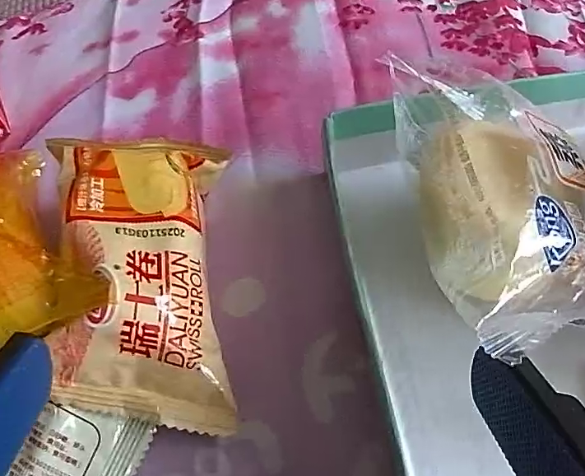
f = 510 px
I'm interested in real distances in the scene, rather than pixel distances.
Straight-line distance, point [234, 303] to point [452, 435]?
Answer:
Approximately 8.2 cm
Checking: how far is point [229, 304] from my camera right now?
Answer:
Approximately 16.5 cm
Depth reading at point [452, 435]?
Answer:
Approximately 13.7 cm
